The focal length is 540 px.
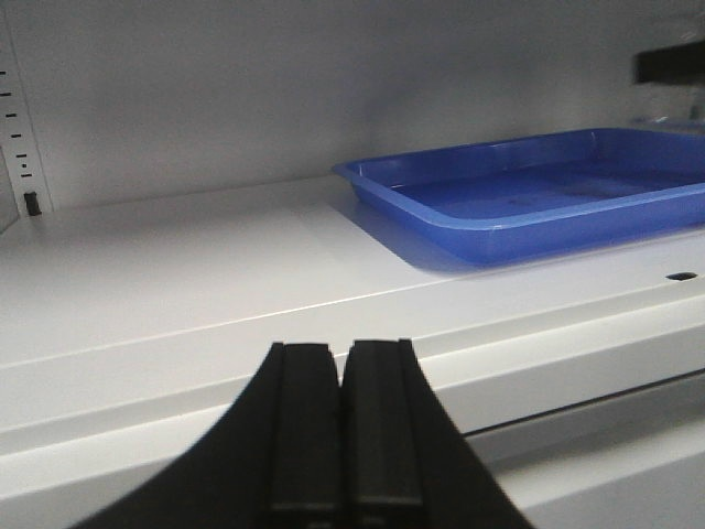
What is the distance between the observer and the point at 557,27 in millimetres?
673

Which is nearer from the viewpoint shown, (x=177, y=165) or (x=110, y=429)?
(x=110, y=429)

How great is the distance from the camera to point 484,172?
553 mm

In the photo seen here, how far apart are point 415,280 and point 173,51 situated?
39.4 centimetres

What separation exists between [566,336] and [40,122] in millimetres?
522

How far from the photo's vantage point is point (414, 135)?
0.66m

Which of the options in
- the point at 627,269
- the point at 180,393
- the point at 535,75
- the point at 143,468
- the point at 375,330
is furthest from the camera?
the point at 535,75

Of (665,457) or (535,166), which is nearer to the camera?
(665,457)

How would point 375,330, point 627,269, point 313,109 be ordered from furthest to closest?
1. point 313,109
2. point 627,269
3. point 375,330

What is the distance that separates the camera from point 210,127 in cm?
59.1

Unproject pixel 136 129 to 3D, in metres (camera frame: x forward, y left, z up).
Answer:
(0.570, 0.213, 0.116)

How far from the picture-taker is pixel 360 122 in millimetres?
636

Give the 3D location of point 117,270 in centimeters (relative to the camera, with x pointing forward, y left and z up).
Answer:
(37.7, 15.4, -2.1)

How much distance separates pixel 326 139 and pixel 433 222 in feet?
1.12

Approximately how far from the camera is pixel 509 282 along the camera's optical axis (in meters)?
0.30

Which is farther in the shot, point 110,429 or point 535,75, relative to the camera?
point 535,75

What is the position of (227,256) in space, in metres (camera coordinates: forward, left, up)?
(0.386, 0.080, -0.011)

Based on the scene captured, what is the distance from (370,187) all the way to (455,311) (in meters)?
0.16

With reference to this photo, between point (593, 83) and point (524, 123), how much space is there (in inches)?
4.26

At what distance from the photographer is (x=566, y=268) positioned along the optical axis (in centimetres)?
30.9

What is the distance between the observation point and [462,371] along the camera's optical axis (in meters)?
0.23

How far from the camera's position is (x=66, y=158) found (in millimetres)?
559

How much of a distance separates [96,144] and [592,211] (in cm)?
47.6
